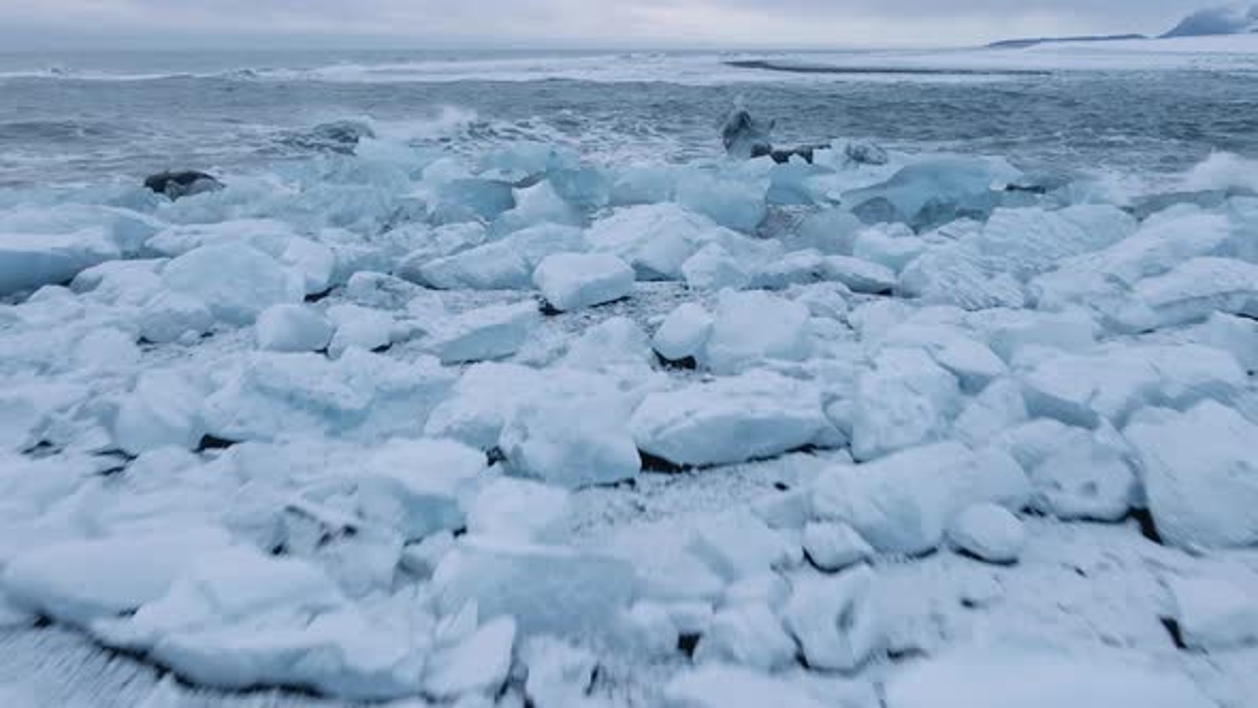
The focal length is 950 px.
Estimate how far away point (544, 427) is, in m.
4.204
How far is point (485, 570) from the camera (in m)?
3.295
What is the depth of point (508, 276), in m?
6.891
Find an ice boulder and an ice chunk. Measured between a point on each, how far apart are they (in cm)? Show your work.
Ice boulder: at (271, 630), depth: about 312.7 cm
Ice chunk: at (323, 395), depth: about 460.1 cm
Offset in the image plane: about 77.4 cm
Depth offset = 460.1 - 312.7 = 147.4 cm
Straight-line distance = sqrt(offset in the image plane^2 + depth offset^2) = sqrt(77.4^2 + 147.4^2) = 166.5 cm
